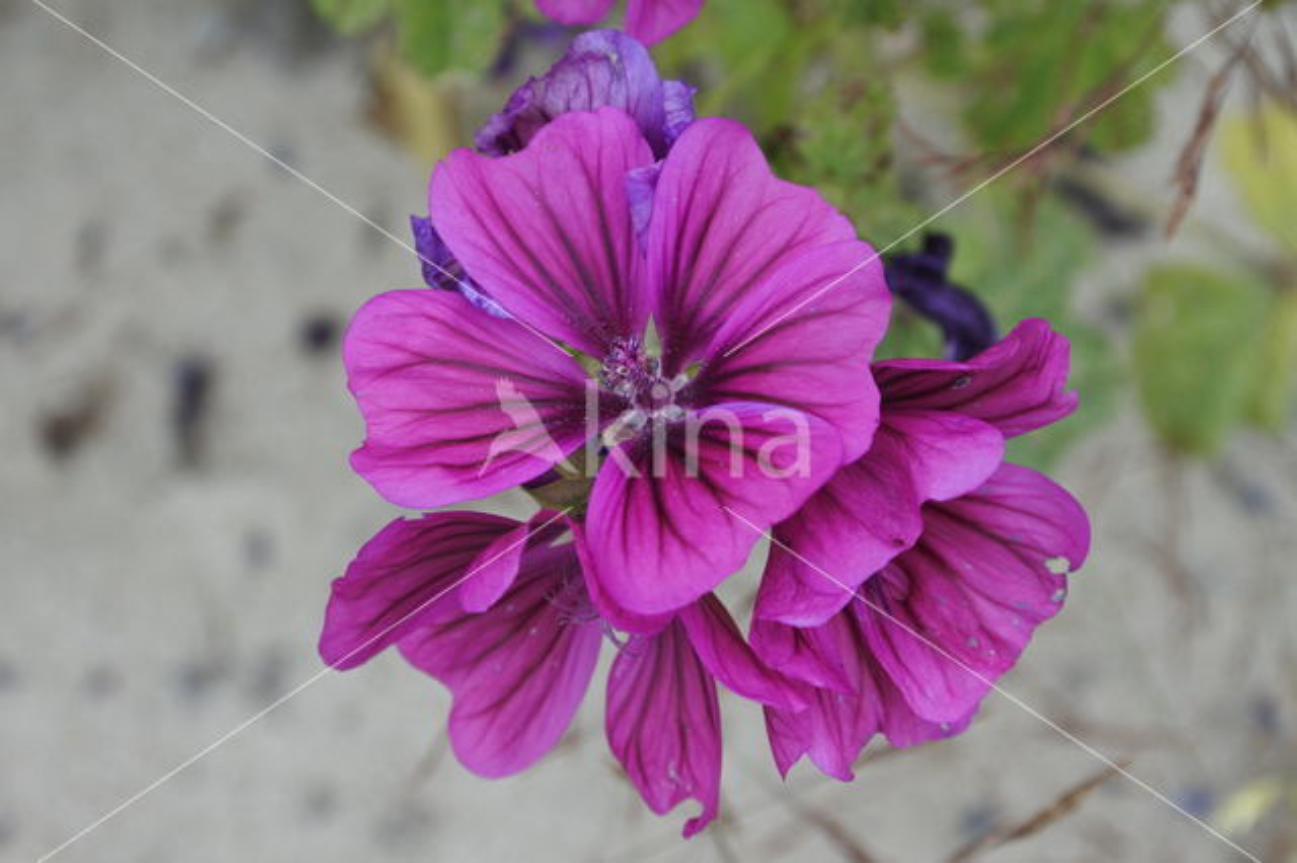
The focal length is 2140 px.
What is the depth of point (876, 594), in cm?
20.9
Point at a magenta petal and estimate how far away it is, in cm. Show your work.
Location: (700, 501)
Edge pixels: (590, 576), (819, 420)
Size in pixels = √((819 - 590)² + (576 - 420)²) = 277 px
Actual size ≈ 2.5 cm
Depth = focal length × actual size / size in pixels = 2140 × 2.5 / 277 = 19.3 cm
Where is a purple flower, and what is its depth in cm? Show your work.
Location: (645, 387)
Edge pixels: (345, 355), (872, 347)
Size in pixels = √((872 - 345)² + (355 - 347)²) = 527 px
Actual size ≈ 5.0 cm
Depth = focal length × actual size / size in pixels = 2140 × 5.0 / 527 = 20.3 cm
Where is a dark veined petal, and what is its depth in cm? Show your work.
Location: (763, 286)
Edge pixels: (677, 144), (864, 448)
Size in pixels = √((864 - 677)² + (448 - 144)²) = 357 px
Actual size ≈ 3.4 cm
Depth = focal length × actual size / size in pixels = 2140 × 3.4 / 357 = 20.4 cm
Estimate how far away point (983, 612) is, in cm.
20.9
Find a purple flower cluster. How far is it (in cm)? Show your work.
Location: (685, 456)
Edge pixels: (418, 225), (977, 699)
Size in pixels = √((977 - 418)² + (699 - 225)²) = 733 px
Actual size ≈ 7.1 cm
Depth = focal length × actual size / size in pixels = 2140 × 7.1 / 733 = 20.7 cm
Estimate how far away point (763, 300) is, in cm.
20.4
